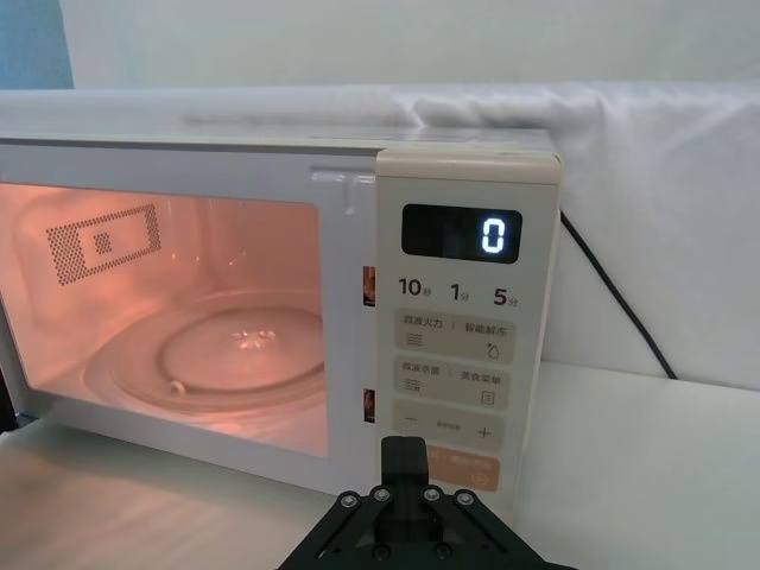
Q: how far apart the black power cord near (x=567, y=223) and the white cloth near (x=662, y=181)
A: 9.1cm.
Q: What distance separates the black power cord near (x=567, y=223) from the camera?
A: 47.7cm.
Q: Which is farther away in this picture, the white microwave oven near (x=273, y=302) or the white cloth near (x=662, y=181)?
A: The white microwave oven.
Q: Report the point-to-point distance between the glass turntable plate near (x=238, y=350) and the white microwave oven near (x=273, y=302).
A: 11.5cm.
